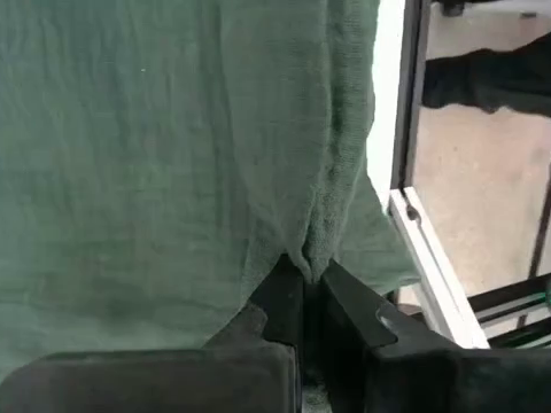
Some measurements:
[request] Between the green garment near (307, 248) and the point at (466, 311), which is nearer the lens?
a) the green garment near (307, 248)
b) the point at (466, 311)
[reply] a
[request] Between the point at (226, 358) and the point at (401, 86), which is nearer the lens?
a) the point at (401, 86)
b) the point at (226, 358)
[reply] b
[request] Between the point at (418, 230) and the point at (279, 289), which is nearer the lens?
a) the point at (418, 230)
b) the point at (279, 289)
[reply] b
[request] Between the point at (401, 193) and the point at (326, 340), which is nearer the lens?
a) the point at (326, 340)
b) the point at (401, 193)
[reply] a
